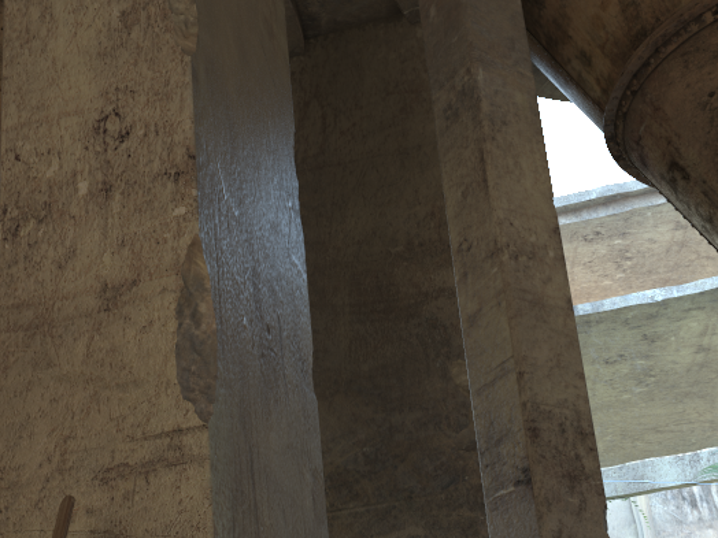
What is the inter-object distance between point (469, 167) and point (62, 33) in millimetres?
1813

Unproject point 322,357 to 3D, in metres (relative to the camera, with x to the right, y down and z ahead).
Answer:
(-0.21, 0.52, 7.06)

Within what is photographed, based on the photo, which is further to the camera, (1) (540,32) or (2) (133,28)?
(1) (540,32)

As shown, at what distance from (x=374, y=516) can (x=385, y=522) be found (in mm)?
71

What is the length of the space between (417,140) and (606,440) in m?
41.3

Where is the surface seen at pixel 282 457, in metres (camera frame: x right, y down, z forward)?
(-0.23, 0.58, 3.65)

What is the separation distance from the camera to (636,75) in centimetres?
622

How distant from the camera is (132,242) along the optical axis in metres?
3.38

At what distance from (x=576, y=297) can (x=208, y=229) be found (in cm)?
4515

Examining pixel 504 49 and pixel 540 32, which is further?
pixel 540 32

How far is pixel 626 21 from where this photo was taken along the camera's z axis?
6.18 metres

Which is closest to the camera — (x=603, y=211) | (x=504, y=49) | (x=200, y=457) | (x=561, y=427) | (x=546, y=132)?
(x=200, y=457)

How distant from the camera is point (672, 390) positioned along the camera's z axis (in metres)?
46.6

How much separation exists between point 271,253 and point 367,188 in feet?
11.5

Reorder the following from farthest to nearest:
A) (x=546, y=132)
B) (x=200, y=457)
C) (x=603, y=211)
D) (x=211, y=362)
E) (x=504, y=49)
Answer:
(x=603, y=211) > (x=546, y=132) > (x=504, y=49) > (x=211, y=362) > (x=200, y=457)

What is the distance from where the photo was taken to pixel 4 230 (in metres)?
3.52

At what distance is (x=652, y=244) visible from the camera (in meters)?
47.4

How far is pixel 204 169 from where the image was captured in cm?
352

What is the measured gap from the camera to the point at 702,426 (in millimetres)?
48192

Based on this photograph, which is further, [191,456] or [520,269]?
[520,269]

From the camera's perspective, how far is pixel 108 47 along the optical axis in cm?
372

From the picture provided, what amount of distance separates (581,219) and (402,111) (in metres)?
39.0

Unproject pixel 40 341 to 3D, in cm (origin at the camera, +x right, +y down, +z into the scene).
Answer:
(-88, 20, 331)
